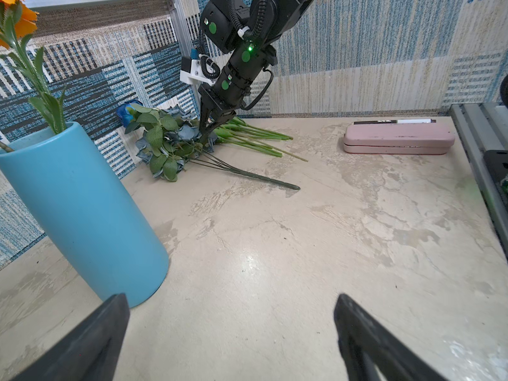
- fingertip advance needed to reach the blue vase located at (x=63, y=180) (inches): 4.7
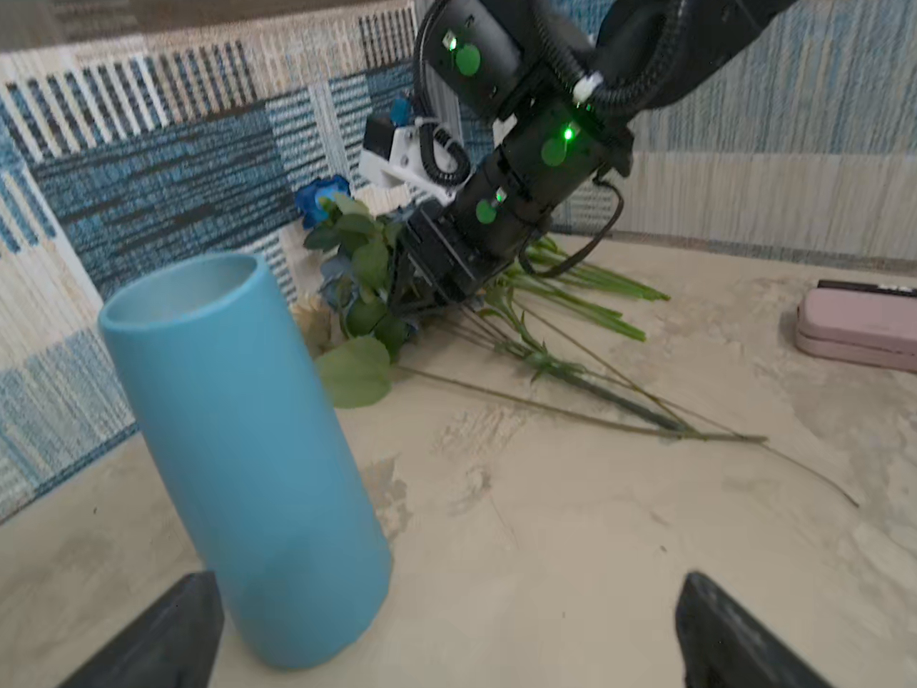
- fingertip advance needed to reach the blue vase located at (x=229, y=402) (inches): 4.3
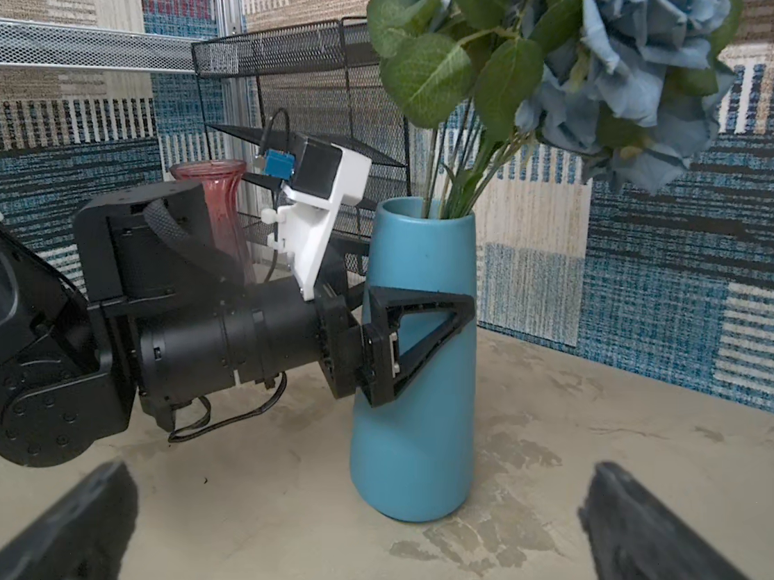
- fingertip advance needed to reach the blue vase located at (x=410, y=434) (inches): 6.7
